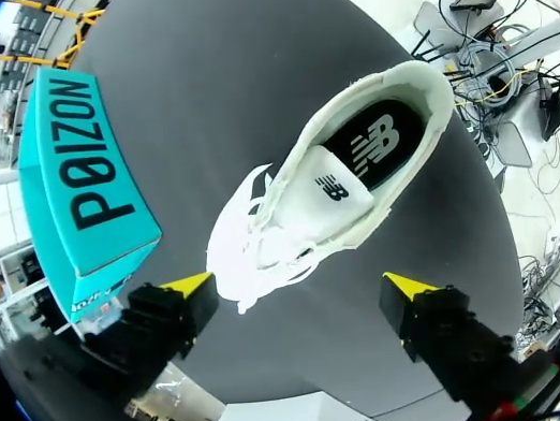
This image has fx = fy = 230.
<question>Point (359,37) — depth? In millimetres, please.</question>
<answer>188 millimetres or so.</answer>
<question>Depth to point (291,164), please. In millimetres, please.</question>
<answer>Estimated at 147 millimetres.</answer>
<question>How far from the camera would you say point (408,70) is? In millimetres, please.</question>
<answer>That's 108 millimetres.</answer>
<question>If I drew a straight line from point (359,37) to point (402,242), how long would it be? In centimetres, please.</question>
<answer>I'd say 24.2 centimetres.</answer>
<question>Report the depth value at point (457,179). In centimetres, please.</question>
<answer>19.6 centimetres, roughly.</answer>
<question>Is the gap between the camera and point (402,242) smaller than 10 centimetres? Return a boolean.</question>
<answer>false</answer>
